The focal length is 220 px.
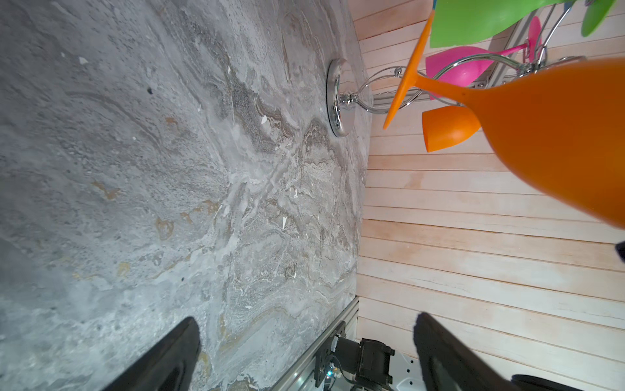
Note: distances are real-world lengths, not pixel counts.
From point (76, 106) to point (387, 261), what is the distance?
0.870 metres

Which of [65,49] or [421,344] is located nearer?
[421,344]

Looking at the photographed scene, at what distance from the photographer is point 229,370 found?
9.24 inches

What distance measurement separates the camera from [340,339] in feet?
1.785

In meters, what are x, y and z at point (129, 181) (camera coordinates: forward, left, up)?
(0.142, 0.115, 0.013)

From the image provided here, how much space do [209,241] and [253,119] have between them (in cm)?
13.0

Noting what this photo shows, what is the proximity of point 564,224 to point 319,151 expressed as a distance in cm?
78.0

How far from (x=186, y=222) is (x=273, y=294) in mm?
169

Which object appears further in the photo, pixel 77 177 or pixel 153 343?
pixel 153 343

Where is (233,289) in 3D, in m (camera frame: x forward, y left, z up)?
(0.232, 0.077, -0.086)

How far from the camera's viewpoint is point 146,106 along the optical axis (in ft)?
0.485

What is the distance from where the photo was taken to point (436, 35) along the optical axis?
0.304 metres

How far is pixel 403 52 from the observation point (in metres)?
0.670

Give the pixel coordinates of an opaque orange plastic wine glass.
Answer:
[557, 135]

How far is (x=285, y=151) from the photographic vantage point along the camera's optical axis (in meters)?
0.305

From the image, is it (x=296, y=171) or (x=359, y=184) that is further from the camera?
(x=359, y=184)

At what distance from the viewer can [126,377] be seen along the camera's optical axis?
0.064 m

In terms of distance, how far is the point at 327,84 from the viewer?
41.7 cm
